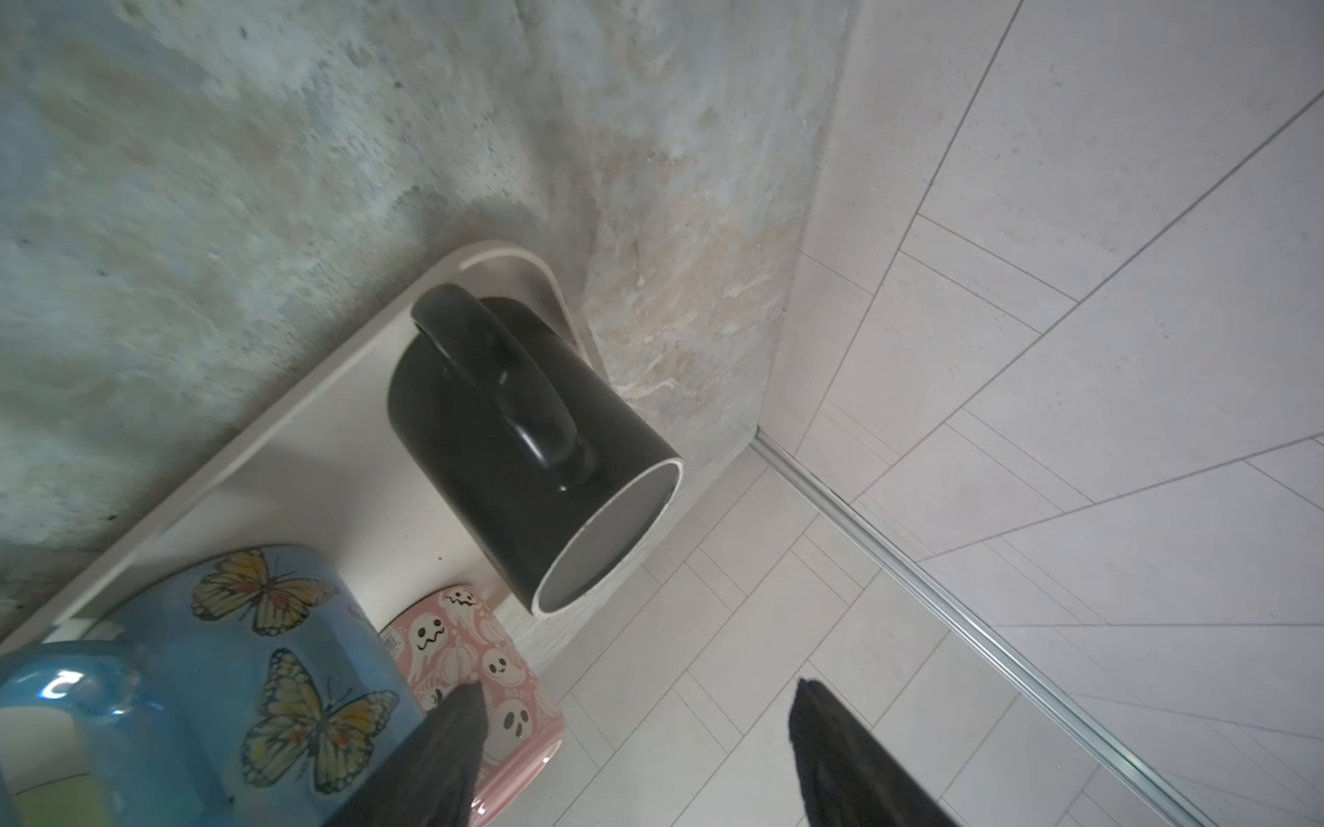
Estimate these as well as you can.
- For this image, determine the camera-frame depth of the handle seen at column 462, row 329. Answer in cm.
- 12.4 centimetres.
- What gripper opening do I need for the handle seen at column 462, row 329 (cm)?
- 1.6 centimetres.
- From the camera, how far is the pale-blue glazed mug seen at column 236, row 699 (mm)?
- 147 millimetres.
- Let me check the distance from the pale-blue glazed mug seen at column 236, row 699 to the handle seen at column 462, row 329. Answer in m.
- 0.134 metres.
